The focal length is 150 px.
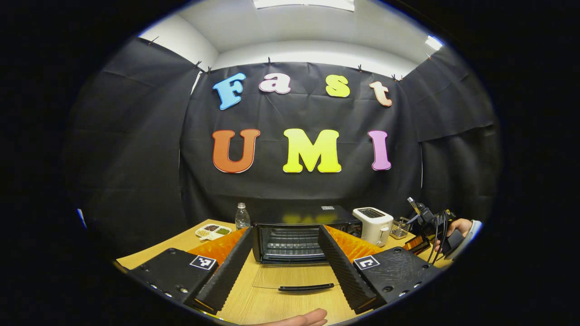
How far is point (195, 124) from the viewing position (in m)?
0.838

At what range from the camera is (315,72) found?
910mm

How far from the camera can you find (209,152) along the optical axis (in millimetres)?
836

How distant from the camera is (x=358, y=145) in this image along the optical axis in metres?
0.866

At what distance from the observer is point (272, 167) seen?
2.797 ft

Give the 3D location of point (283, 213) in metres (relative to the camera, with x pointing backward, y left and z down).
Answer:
(-0.502, 0.019, 0.199)

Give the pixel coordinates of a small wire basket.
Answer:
(400,228)

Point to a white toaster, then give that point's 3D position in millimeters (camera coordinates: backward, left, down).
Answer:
(374, 224), at (-435, -323, 257)

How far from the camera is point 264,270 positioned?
0.348 meters

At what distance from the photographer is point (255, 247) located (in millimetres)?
372

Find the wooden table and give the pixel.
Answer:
(272, 303)

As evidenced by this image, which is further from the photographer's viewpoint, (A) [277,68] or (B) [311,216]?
(A) [277,68]

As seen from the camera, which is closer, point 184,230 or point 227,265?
point 227,265

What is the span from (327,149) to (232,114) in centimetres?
68.4

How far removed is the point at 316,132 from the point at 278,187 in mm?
455

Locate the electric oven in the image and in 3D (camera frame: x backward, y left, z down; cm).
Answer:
[299,236], at (-55.6, -4.8, 34.9)

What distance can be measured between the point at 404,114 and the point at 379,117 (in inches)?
11.91

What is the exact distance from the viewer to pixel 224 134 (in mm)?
854

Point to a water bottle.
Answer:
(241, 216)

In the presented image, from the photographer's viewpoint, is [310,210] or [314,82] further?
[314,82]

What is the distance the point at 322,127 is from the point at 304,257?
0.827 m

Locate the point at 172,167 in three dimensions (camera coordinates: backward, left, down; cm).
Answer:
(-72.2, 75.8, 2.0)
